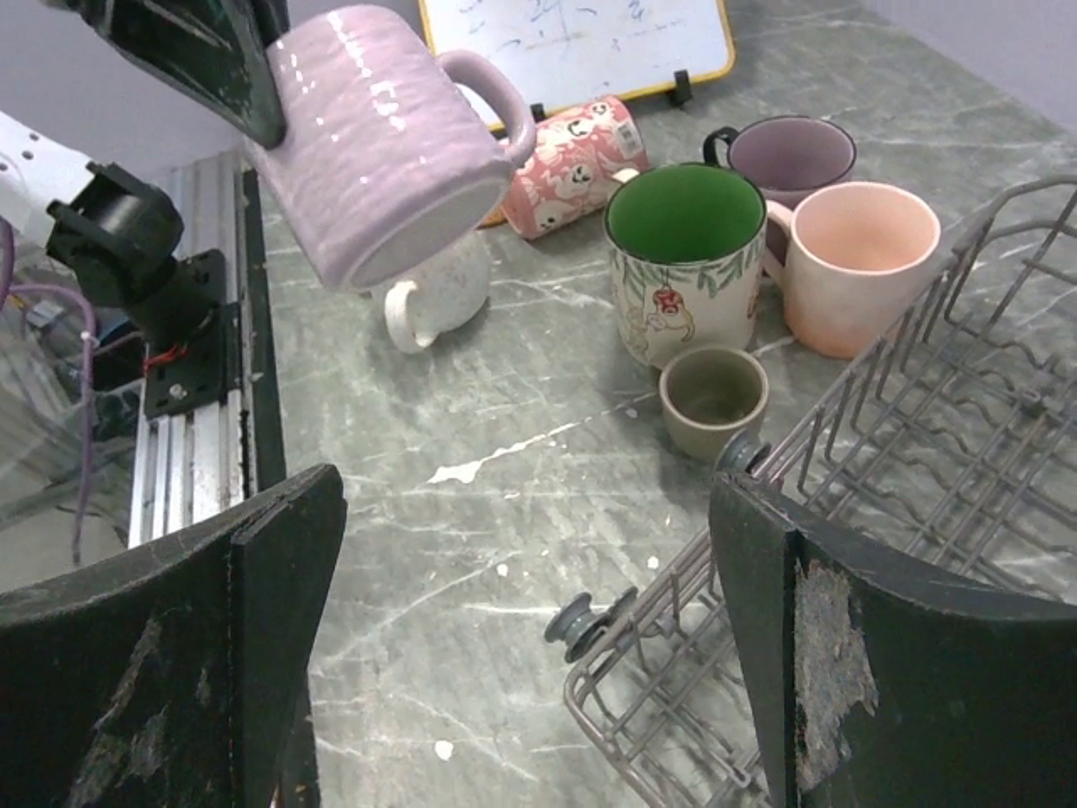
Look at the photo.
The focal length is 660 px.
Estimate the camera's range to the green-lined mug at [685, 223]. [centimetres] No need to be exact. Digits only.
48
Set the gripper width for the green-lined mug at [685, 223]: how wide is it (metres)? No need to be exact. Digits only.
0.09
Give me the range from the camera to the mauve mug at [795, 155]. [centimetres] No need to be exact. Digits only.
51
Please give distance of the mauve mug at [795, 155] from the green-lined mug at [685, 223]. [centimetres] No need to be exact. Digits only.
11
